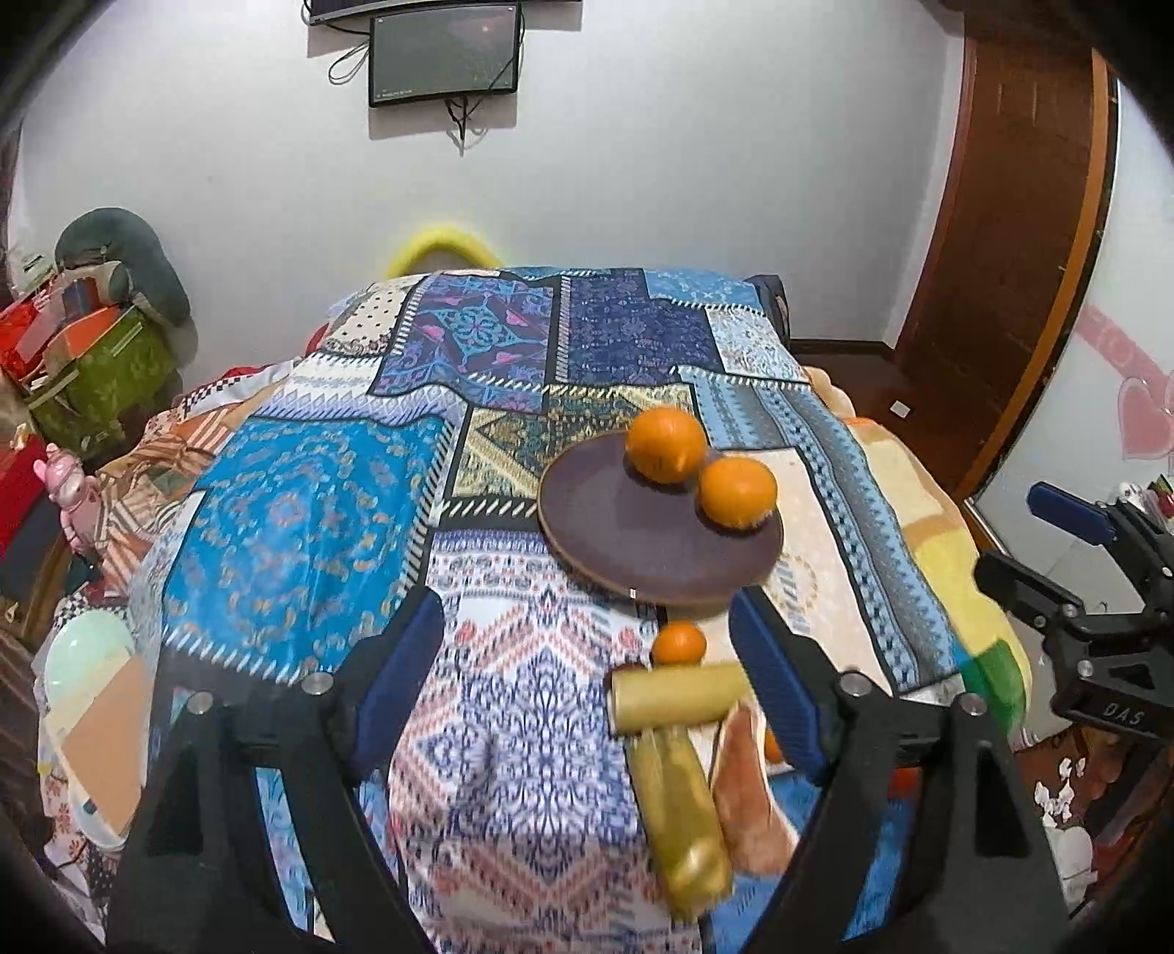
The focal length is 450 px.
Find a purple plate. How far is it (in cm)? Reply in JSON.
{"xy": [642, 538], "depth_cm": 33.2}
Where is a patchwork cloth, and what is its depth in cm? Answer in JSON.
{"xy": [389, 468], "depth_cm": 36.0}
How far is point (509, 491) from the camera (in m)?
0.359
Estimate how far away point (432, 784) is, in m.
0.187
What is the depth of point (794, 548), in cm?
33.8
